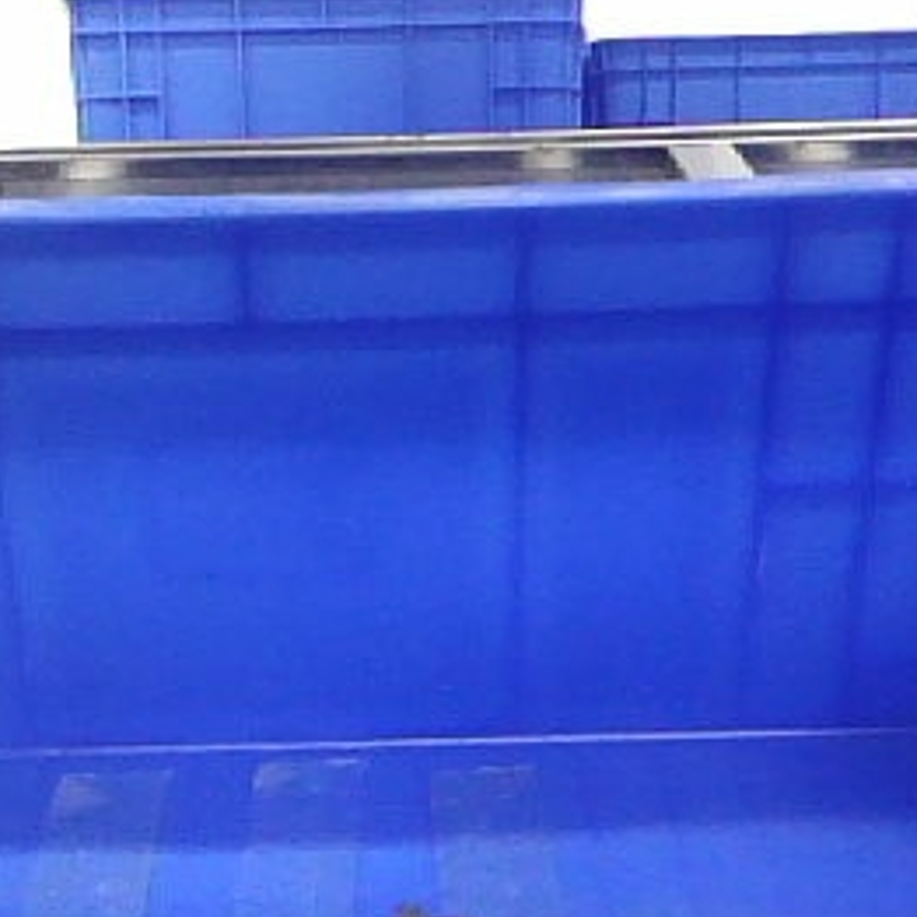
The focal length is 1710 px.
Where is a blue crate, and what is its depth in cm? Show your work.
Position in the image: (470, 54)
Opposite edges: (76, 68), (583, 56)
Size in the image = √((583 − 76)² + (68 − 56)²) = 507 px
True size ≈ 36.6 cm
Distance from the camera = focal length × true size ÷ size in the image = 1710 × 36.6 ÷ 507 = 123.4 cm
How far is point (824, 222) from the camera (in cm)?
40.8
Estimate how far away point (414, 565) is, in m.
0.45
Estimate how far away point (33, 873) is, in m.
0.43
